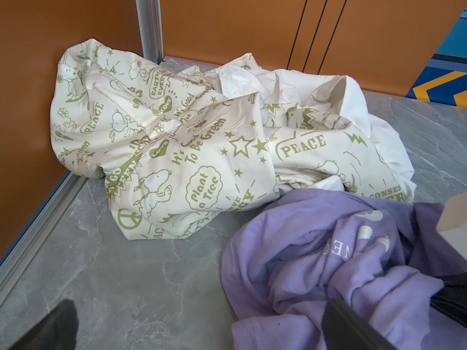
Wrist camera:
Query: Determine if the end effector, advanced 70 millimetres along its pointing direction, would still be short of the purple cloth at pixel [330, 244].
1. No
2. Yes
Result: 2. Yes
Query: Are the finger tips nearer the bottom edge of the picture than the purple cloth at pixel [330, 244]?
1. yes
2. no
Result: 1. yes
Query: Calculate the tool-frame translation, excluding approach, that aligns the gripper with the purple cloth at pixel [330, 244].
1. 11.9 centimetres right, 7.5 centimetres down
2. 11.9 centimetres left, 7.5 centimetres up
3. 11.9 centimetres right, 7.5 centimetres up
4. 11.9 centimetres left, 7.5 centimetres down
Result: 1. 11.9 centimetres right, 7.5 centimetres down
